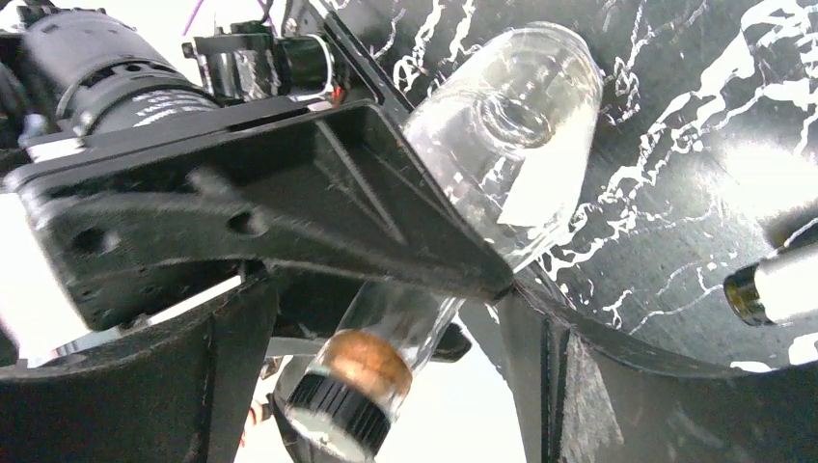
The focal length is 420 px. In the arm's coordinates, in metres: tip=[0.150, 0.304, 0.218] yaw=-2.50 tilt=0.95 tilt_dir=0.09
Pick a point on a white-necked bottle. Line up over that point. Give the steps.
White-necked bottle: at (773, 289)
Going straight down, the gripper lands at: (633, 177)
Offset right in the image: about 0.090 m
Offset up in the image: about -0.017 m
Image right, in the arm's axes = (cos(yaw), sin(yaw)) = (cos(-2.50), sin(-2.50)) = (-0.801, -0.598)
Image up, in the arm's axes = (-sin(yaw), cos(yaw)) = (0.598, -0.801)
Move = offset right * image right + offset up * image up = 0.090 * (-0.801, -0.598) + (-0.017) * (0.598, -0.801) = (-0.082, -0.040) m
Target = tip + move = (0.150, 0.304) + (-0.082, -0.040) = (0.068, 0.264) m
Length of the move = sqrt((-0.082)^2 + (-0.040)^2) = 0.091 m
Lined up to begin with (within 0.02 m)? 0.091 >= 0.02, so no
